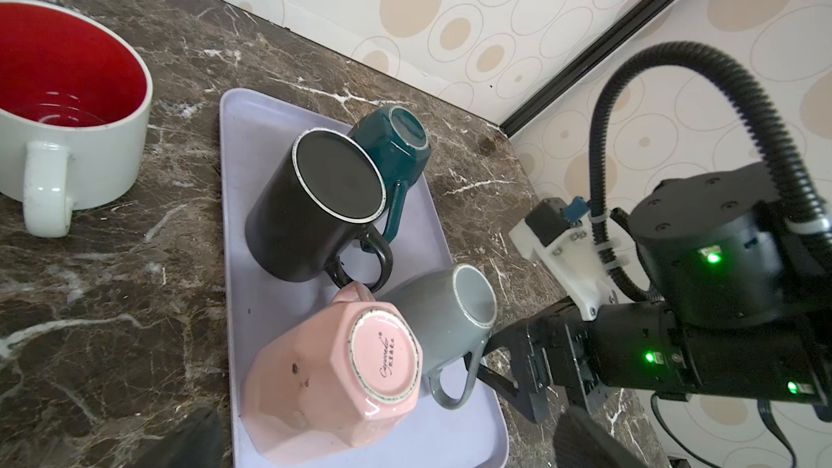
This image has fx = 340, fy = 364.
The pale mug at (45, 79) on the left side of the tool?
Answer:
yes
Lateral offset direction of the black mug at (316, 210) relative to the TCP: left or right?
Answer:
Should be left.
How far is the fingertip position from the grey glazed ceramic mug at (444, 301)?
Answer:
17.3 cm, roughly.
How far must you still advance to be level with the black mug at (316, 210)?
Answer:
The black mug at (316, 210) is 14.9 cm ahead.
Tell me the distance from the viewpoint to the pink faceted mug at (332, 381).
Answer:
Depth: 16.7 cm.
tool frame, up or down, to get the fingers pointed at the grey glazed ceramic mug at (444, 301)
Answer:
It's down in the gripper's frame.
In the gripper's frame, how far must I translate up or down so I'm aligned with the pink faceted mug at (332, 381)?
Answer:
Move the gripper 4.7 cm down.
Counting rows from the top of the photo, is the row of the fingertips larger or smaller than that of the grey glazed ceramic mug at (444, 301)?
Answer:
The row number is larger for the fingertips.
